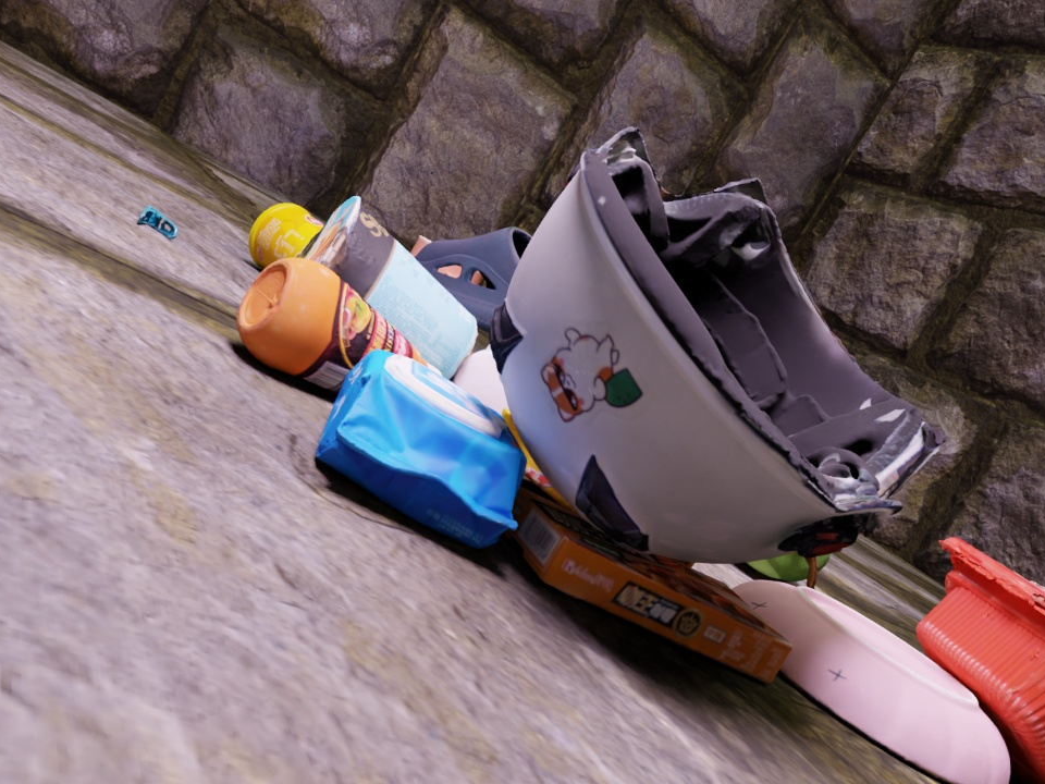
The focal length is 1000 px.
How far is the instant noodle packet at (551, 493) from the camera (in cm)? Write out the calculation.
Edges: (500, 410), (688, 567)
Real size ≈ 15.9 cm
Apparent size = √((688 − 500)² + (567 − 410)²) = 245 px
Distance = focal length × real size / apparent size = 1000 × 15.9 / 245 = 64.9 cm
